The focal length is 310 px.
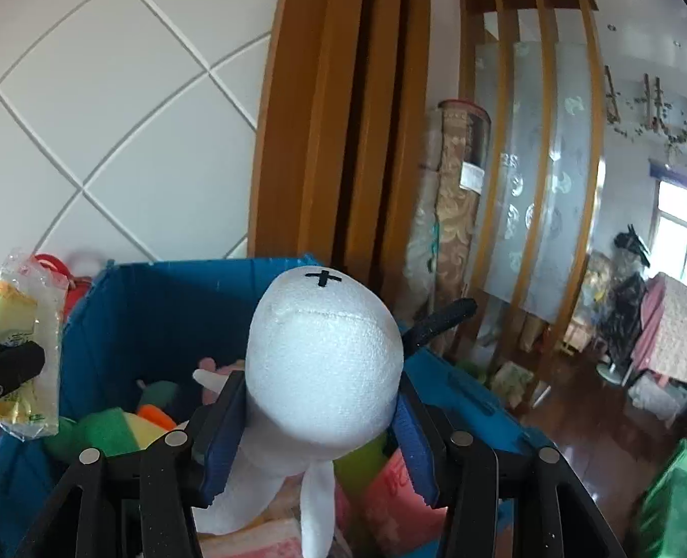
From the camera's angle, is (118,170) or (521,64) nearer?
(118,170)

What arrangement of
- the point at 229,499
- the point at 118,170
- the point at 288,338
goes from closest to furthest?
the point at 288,338, the point at 229,499, the point at 118,170

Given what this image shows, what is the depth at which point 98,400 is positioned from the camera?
9.80 inches

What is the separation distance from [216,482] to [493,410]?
0.748 ft

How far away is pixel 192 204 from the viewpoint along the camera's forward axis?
65.3 cm

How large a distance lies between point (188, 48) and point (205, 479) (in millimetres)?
803

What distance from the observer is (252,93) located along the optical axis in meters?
0.64

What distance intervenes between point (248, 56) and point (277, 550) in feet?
2.85

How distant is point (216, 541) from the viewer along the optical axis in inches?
4.63

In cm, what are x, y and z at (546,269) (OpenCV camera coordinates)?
(73.9, -4.4, 95.8)

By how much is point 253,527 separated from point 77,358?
0.814 feet

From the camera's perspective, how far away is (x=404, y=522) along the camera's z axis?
0.17 meters

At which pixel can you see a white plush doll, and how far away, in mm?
(320, 365), 89 mm

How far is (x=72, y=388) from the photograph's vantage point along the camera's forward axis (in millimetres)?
195

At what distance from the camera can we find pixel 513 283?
106.9 cm

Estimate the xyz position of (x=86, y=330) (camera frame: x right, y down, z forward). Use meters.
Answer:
(-0.289, 0.055, 0.260)

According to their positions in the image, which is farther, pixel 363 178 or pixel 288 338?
pixel 363 178

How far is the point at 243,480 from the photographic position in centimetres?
11.8
